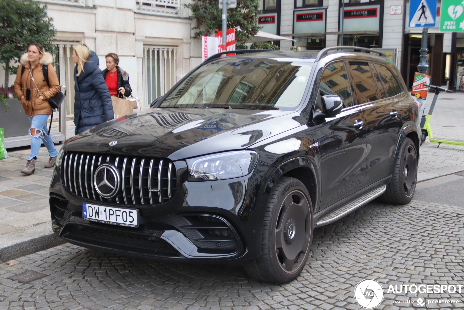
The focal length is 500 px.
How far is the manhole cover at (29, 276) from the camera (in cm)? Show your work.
Edges: (7, 277), (47, 275)
Actual size ≈ 31.1 cm
Size in pixels = √((47 − 7)² + (277 − 275)²) = 40 px
Depth = focal length × actual size ÷ size in pixels = 500 × 31.1 ÷ 40 = 388.8 cm
